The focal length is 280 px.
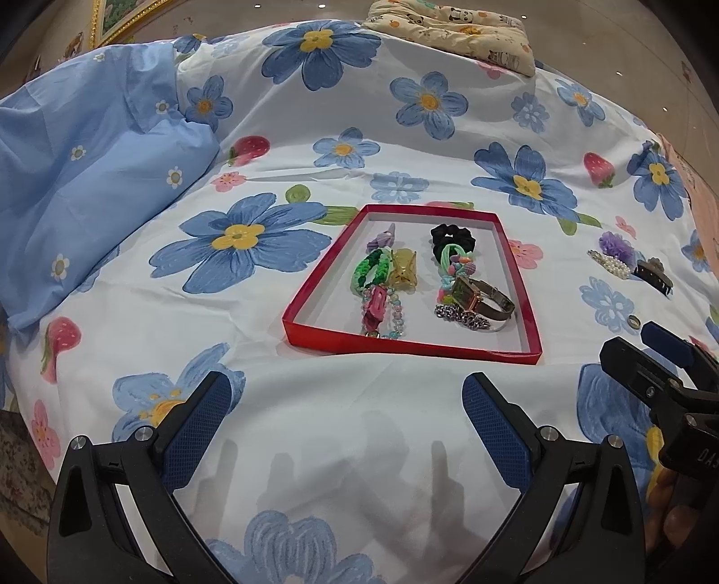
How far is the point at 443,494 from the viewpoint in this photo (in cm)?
10.8

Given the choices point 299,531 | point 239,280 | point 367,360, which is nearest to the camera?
point 299,531

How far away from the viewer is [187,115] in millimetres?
562

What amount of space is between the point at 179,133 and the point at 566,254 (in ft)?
2.779

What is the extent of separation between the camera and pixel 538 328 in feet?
0.733

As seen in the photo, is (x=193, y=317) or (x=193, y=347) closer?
(x=193, y=347)

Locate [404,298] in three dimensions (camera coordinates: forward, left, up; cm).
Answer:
(27.9, -5.9, -0.3)

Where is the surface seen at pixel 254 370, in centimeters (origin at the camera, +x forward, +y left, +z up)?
(15.3, 5.4, -4.4)

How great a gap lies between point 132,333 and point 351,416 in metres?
0.256

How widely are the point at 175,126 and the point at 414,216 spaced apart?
2.168ft

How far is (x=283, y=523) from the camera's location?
0.098m

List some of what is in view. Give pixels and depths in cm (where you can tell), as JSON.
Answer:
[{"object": "watch", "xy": [483, 299]}, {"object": "red tray", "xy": [419, 314], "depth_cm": 25.8}, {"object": "light blue pillow", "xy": [90, 180]}, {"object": "gold ring", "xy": [634, 321]}, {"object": "black scrunchie", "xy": [452, 236], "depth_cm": 35.3}]

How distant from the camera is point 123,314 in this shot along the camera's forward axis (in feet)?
0.852

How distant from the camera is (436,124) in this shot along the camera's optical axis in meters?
0.509

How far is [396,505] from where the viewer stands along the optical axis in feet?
0.349

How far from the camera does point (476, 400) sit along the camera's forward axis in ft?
0.300

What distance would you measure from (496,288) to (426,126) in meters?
0.451

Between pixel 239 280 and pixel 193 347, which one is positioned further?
pixel 239 280
